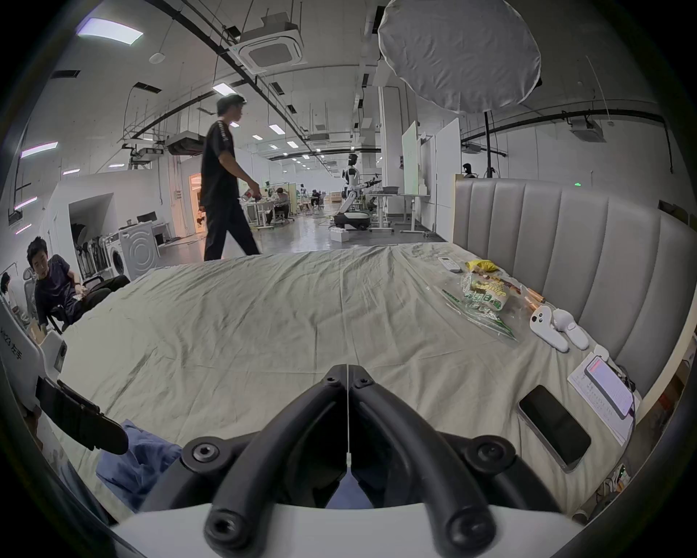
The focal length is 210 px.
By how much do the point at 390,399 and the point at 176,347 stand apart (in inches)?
20.23

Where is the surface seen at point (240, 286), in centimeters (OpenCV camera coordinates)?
(-37.8, 2.4, 65.9)

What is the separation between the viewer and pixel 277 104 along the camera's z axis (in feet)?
15.840

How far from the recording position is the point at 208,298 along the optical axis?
1.899 feet

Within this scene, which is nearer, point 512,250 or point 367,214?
point 512,250

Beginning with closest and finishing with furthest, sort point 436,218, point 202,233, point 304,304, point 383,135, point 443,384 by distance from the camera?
1. point 443,384
2. point 304,304
3. point 436,218
4. point 383,135
5. point 202,233

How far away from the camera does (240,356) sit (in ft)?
1.151

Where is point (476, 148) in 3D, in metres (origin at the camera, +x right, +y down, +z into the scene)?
(5.368, -5.518, 6.460)

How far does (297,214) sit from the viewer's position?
6.538 m

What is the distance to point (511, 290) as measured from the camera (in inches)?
16.15

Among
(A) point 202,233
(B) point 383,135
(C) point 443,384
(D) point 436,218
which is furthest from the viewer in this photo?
(A) point 202,233

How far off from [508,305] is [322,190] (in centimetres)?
707.0

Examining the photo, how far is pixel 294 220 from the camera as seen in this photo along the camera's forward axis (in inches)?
227.36

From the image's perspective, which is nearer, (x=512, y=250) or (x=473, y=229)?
(x=512, y=250)

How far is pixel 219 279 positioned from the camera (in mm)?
726

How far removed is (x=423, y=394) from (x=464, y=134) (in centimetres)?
1041.5

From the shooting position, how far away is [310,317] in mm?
476

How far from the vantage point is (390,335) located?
403 millimetres

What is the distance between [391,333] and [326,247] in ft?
8.994

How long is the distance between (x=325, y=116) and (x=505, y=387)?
27.662 ft

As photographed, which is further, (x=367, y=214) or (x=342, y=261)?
(x=367, y=214)

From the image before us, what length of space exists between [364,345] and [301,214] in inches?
267.35

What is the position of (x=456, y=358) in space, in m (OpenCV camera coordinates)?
(0.194, 0.143, 0.323)
